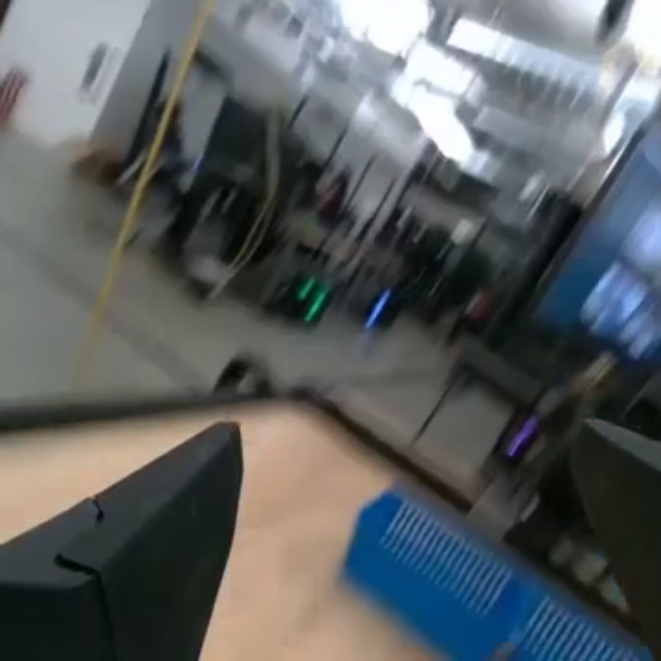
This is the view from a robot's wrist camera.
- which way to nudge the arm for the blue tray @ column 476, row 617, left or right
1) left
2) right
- 2
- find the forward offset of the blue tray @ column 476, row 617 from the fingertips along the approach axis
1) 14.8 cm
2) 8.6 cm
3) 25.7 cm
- 3
